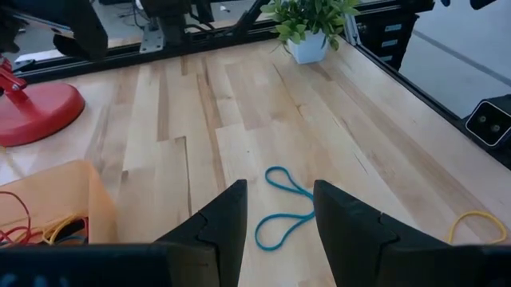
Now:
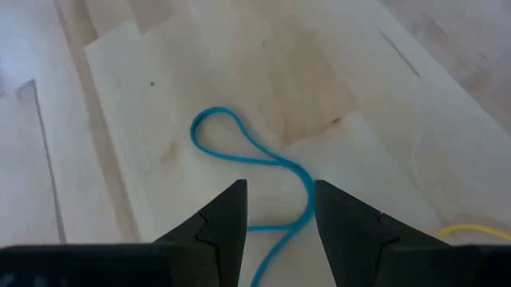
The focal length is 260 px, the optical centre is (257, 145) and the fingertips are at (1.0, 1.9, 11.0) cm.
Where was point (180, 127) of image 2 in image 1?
[259, 171]
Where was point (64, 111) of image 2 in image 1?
[200, 152]
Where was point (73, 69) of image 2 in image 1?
[208, 137]
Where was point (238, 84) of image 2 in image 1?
[289, 160]
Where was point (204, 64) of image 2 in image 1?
[274, 149]
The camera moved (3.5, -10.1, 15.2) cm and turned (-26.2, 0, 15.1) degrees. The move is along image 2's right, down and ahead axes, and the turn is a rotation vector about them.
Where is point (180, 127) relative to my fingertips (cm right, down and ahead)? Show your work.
Match in image 1: (259, 171)
Lens distortion: small
Corrected for the turn = (259, 171) rotated by (26.2, 0, -15.1) degrees = (250, 48)
Disparity in y = 48 - 127 = -79 px
Pixels from centre = 48 - 145 = -97 px
Depth = (focal length × move down - pixels from centre × move ahead) / disparity = (260 × (-10.1) - (-97) × 15.2) / (-79) = (-2626 - (-1474.4)) / (-79) = -1151.6 / (-79) = 14.6 cm
Right of the camera = (x - centre x) × depth / focal length = (180 - 257) × 14.6 / 260 = -4.3 cm
Down from the camera = (y - centre y) × depth / focal length = (127 - 145) × 14.6 / 260 = -1.0 cm
Offset = (right, down, depth) - fingertips = (-4.3, -1.0, 14.6) - (1.0, 1.9, 11.0) = (-5.3, -2.9, 3.6) cm
Would the fingertips close on that exact spot? no
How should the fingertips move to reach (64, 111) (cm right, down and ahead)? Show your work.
Match in image 1: (200, 152)
Lens distortion: small
Corrected for the turn = (200, 152) rotated by (26.2, 0, -15.1) degrees = (183, 44)
Disparity in x = 183 - 64 = 119 px
Pixels from centre = 183 - 257 = -74 px
Depth = (focal length × move right - pixels from centre × move ahead) / disparity = (260 × 3.5 - (-74) × 15.2) / 119 = (910 - (-1124.8)) / 119 = 2034.8 / 119 = 17.1 cm
Right of the camera ≈ -12.9 cm
Down from the camera ≈ -2.3 cm
Offset = (right, down, depth) - fingertips = (-12.9, -2.3, 17.1) - (1.0, 1.9, 11.0) = (-13.9, -4.2, 6.1) cm
Would the fingertips close on that exact spot? no
